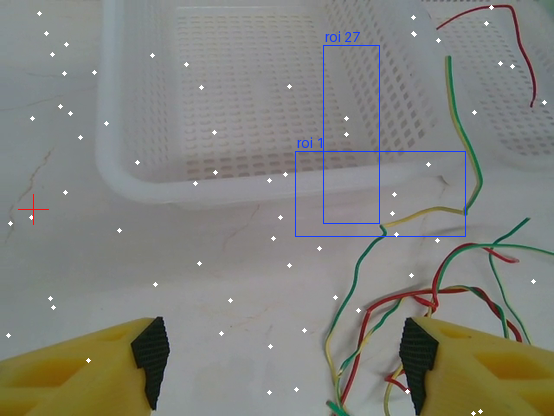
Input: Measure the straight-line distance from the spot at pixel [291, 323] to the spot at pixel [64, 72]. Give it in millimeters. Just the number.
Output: 350
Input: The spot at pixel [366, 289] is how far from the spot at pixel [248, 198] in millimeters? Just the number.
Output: 152
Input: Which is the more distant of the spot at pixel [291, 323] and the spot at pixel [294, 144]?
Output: spot at pixel [294, 144]
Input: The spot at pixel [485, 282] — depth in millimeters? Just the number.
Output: 315
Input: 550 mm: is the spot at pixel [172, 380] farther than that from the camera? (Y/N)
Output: N
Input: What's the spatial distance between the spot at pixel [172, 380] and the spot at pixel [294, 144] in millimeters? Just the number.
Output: 238
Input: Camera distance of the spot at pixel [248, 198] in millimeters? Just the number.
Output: 212
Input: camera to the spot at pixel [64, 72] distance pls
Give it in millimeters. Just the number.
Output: 363
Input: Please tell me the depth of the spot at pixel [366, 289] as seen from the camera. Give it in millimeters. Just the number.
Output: 300
